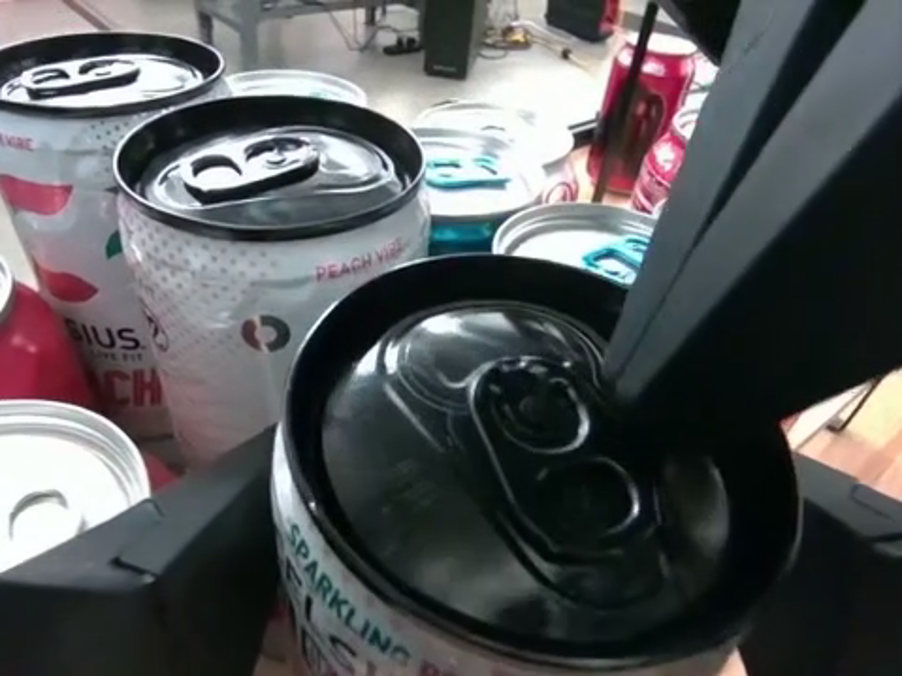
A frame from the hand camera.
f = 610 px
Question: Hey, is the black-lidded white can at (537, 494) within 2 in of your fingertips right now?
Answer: yes

